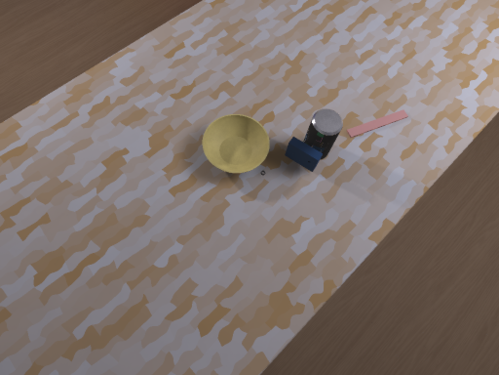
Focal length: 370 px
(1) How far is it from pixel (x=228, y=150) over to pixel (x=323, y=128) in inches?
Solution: 9.0
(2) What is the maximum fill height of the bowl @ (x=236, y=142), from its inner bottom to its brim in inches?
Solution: 1.5
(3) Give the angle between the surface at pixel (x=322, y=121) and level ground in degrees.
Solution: 0
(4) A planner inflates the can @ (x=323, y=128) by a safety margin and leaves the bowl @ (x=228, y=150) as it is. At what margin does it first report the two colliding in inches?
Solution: 3.2
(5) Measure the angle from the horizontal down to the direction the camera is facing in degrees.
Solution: 67
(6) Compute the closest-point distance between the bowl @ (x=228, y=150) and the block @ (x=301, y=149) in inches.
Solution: 1.6
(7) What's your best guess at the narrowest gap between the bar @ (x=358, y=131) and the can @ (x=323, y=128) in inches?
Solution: 2.5
